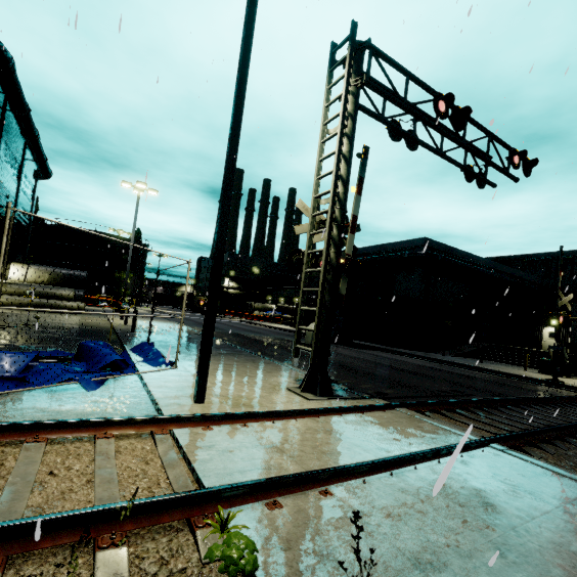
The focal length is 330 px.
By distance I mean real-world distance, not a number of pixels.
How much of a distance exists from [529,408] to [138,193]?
25.8 m

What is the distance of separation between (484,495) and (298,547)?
8.63 ft

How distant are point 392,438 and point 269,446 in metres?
2.27

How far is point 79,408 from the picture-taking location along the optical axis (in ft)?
18.1

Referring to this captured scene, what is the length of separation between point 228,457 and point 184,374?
4787 millimetres

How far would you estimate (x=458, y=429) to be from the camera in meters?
6.40

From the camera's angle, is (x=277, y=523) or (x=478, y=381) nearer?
(x=277, y=523)

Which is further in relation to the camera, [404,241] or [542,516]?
[404,241]

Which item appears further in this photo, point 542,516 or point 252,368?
point 252,368

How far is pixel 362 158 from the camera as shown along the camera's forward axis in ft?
34.7

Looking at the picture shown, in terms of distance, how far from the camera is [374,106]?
31.1ft

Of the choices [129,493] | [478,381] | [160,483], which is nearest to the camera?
[129,493]

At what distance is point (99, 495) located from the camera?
121 inches

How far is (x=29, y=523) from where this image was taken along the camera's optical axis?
2270 millimetres

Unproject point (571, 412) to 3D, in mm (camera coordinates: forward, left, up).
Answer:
(10482, -9274, -4093)

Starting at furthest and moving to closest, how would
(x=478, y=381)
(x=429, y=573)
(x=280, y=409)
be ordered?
(x=478, y=381) > (x=280, y=409) > (x=429, y=573)

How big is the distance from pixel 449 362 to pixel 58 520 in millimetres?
24489

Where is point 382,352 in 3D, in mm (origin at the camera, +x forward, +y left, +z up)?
(26865, -7760, -5353)

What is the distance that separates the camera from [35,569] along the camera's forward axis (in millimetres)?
2157

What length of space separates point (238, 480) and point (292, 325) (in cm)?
4628

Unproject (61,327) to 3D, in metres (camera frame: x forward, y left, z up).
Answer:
(16.22, 11.20, -1.98)

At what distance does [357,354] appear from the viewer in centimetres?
2248

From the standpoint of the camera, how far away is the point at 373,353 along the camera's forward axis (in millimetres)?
24919
